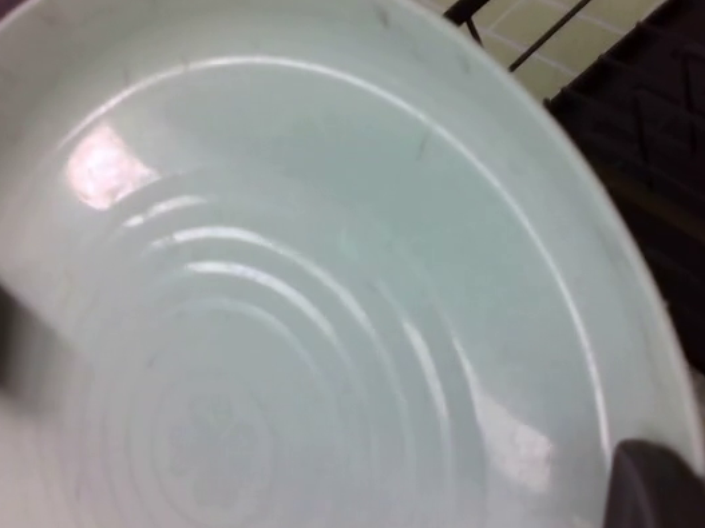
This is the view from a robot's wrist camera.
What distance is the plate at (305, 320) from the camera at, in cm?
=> 17.4
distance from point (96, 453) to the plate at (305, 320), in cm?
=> 6.7
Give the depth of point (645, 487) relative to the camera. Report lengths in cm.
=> 10.0
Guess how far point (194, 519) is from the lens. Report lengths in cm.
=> 18.3
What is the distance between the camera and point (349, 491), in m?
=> 0.167
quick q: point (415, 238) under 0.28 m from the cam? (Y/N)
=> Y
